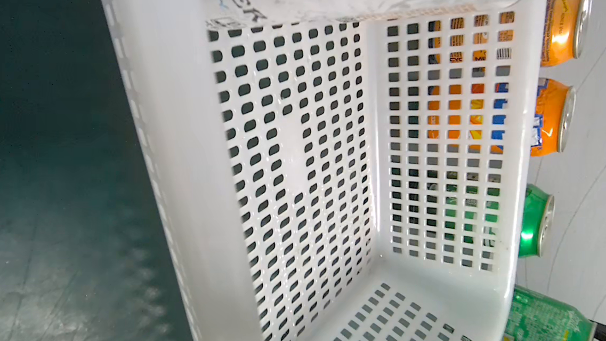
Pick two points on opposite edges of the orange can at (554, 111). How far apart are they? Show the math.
Physical size ~ 5.6 cm
Edge pixels: (550, 153), (557, 82)
Size in pixels = sqrt((557 - 550)**2 + (153 - 82)**2) = 71 px
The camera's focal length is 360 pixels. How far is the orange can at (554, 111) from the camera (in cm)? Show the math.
Distance from the camera = focal length * physical size / size in pixels = 360 * 5.6 / 71 = 28.4 cm
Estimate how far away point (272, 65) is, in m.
0.20
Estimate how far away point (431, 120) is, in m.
0.25
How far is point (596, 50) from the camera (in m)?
0.64
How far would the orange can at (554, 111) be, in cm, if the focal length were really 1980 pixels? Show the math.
Distance from the camera = focal length * physical size / size in pixels = 1980 * 5.6 / 71 = 156.2 cm
